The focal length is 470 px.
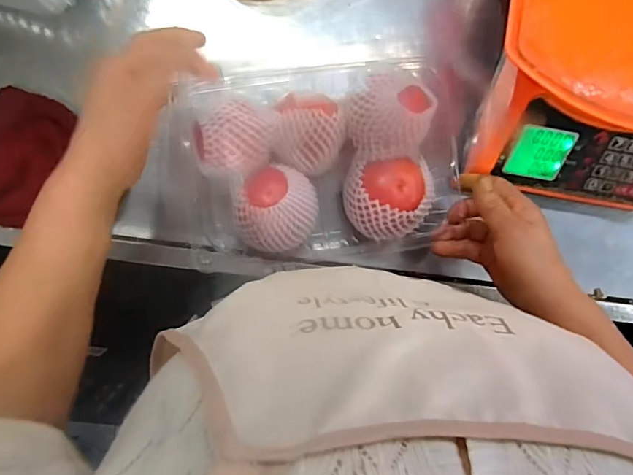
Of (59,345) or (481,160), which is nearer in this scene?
(59,345)

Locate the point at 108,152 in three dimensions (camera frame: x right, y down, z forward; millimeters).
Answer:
(-145, -59, 325)

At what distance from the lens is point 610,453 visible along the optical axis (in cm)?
19.4

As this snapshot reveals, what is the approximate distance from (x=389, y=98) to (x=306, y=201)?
12.0 centimetres

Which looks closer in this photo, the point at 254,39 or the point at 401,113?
the point at 401,113

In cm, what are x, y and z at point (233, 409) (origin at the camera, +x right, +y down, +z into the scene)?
(-3.4, 7.1, 19.4)

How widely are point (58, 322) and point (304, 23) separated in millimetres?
383

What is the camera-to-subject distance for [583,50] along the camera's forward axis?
0.42 meters

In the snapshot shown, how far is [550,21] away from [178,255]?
40.7 cm

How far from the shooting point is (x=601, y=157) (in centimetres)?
48.1

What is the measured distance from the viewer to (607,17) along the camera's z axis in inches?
16.64

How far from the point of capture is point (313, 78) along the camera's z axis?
49.1cm

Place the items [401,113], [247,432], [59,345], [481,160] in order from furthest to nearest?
[481,160], [401,113], [59,345], [247,432]

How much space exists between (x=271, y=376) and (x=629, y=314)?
19.19 inches

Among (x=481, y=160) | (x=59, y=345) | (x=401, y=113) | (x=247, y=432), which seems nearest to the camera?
(x=247, y=432)

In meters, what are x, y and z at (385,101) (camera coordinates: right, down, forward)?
(0.062, -0.122, 0.419)

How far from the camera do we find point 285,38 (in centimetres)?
51.0

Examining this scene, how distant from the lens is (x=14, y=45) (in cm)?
49.1

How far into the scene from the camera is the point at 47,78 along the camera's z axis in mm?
474

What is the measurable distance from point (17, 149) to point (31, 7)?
0.399 feet

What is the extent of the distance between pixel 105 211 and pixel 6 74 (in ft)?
0.86

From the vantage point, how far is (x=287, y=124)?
1.415ft
